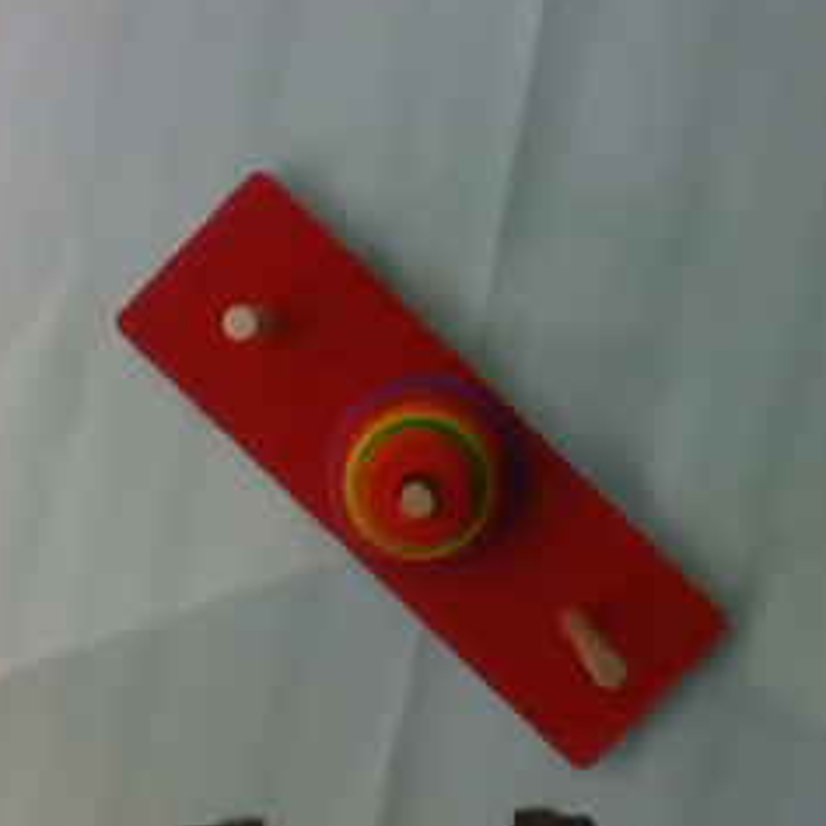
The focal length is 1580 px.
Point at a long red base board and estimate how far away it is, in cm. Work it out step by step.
Location: (281, 383)
Endpoints: (185, 244), (657, 698)
Size in pixels = sqrt((657 - 185)**2 + (698 - 244)**2) = 655 px
Real size ~ 17.8 cm
Distance from the camera = focal length * real size / size in pixels = 1580 * 17.8 / 655 = 42.9 cm
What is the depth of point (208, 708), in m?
0.44
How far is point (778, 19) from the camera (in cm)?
42.8
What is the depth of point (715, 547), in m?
0.44
